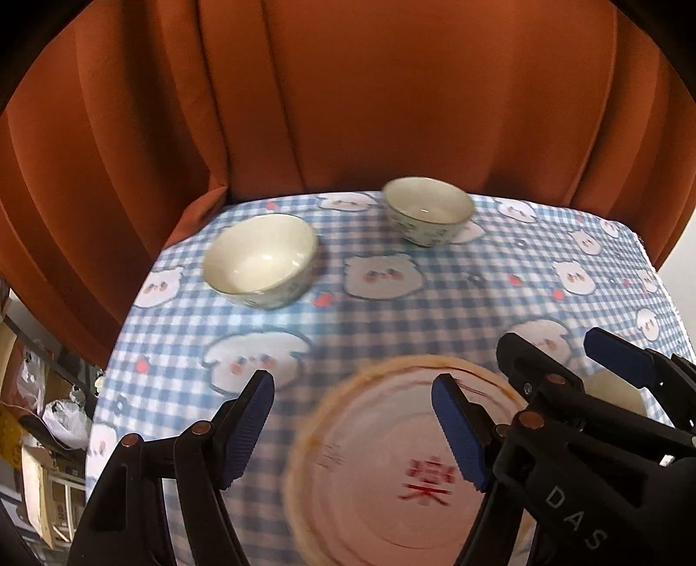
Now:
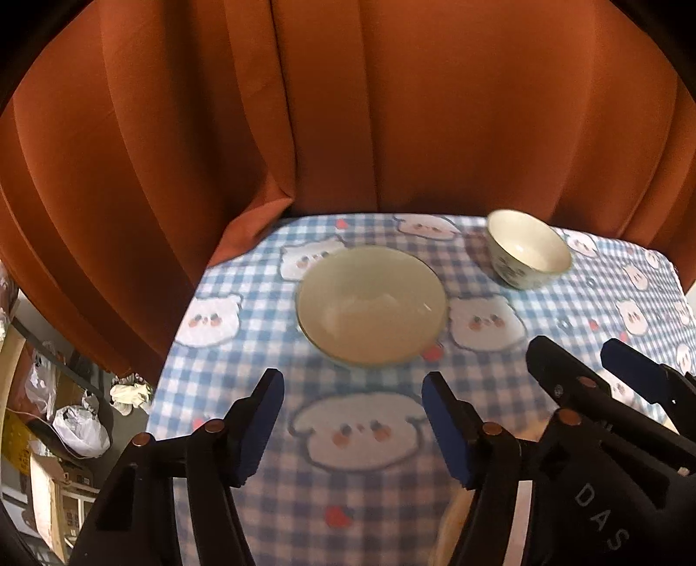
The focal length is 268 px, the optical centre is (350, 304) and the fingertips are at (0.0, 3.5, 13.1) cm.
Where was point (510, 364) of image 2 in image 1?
[401, 311]
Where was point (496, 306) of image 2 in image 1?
[396, 262]
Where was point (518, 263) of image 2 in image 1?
[407, 218]
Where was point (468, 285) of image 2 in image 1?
[372, 246]
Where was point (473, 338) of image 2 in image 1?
[366, 288]
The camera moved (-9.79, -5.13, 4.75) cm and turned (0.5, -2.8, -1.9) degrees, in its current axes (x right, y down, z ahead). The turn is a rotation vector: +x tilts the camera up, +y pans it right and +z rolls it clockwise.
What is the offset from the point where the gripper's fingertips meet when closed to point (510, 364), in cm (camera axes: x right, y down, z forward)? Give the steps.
Match in image 1: (401, 311)
Lens distortion: too large to triangulate
Depth ≈ 24.2 cm
Right of the camera ≈ 16.8 cm
Down from the camera ≈ 6.4 cm
From the fingertips = (right, down, depth) − fingertips = (16.8, 6.4, 24.2) − (0.0, 3.5, 13.1) = (16.8, 2.9, 11.1) cm
Would closing now pinch that exact spot? no
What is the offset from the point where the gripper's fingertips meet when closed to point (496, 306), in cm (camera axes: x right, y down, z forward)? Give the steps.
Match in image 1: (396, 262)
Lens distortion: too large to triangulate
Depth ≈ 28.9 cm
Right of the camera ≈ 17.5 cm
Down from the camera ≈ 0.3 cm
From the fingertips = (right, down, depth) − fingertips = (17.5, 0.3, 28.9) − (0.0, 3.5, 13.1) = (17.5, -3.2, 15.8) cm
Would closing now pinch that exact spot? no
